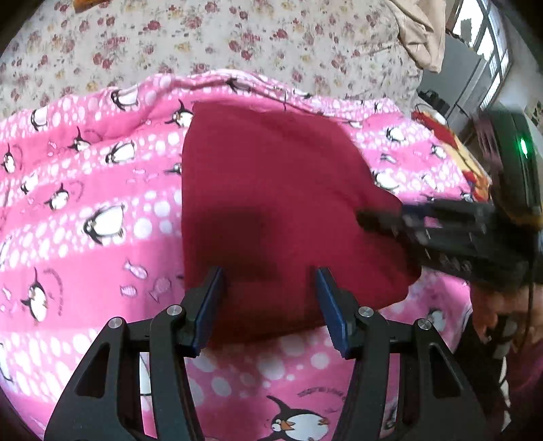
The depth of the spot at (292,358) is one hundred twenty-six millimetres.
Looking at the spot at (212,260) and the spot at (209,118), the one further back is the spot at (209,118).
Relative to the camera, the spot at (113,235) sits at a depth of one hundred fifty-one millimetres.
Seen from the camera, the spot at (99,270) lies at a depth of one hundred twenty-seven millimetres.
